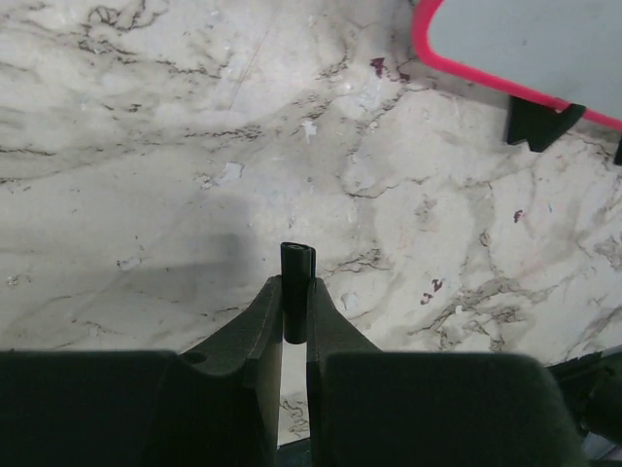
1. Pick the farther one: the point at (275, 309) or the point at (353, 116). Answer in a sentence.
Of the point at (275, 309) and the point at (353, 116), the more distant from the viewpoint is the point at (353, 116).
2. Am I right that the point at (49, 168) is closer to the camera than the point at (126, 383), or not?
no
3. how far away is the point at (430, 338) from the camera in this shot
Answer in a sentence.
Relative to the camera, the point at (430, 338) sits at a depth of 25.4 cm.
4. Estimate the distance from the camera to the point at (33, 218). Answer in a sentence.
Measured from the camera, the point at (33, 218) is 13.2 cm away.
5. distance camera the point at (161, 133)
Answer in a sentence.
The camera is separated from the point at (161, 133) by 14.3 cm.
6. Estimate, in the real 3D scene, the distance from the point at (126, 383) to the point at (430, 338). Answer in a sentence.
As the crow flies, the point at (126, 383) to the point at (430, 338) is 24.7 cm.
